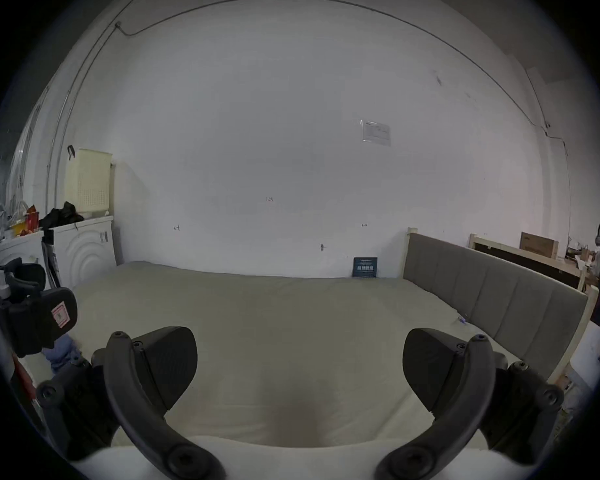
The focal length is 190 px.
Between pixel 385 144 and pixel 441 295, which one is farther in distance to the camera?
pixel 385 144

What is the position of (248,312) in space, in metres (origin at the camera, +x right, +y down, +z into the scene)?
(-0.205, 0.290, 0.691)

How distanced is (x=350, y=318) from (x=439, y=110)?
1.739 m

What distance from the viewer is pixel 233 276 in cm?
105.4

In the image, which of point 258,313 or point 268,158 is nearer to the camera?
point 258,313

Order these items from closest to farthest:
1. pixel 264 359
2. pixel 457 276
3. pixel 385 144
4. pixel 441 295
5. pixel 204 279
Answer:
1. pixel 264 359
2. pixel 457 276
3. pixel 441 295
4. pixel 204 279
5. pixel 385 144

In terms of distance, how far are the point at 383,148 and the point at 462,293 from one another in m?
0.986

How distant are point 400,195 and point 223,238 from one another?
47.24 inches

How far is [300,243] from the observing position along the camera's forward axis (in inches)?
44.84

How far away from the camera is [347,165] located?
1073 millimetres

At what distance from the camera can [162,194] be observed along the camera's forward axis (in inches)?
40.17

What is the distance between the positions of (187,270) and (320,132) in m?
1.216

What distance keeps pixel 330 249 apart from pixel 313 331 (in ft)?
2.075

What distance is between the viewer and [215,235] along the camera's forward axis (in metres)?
1.095

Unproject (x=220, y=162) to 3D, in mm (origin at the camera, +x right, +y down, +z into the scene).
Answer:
(-490, -475, 1017)

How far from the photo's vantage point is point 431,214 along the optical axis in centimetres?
116.6

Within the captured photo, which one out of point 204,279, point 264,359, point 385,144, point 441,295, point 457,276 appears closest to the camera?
point 264,359

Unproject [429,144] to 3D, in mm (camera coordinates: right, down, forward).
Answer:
(987, -729, 1067)

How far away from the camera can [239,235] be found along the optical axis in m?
1.104

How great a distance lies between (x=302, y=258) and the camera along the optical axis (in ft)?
3.798

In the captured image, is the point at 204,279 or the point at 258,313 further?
the point at 204,279

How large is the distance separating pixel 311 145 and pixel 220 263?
93.3cm

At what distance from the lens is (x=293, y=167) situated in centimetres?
105.5
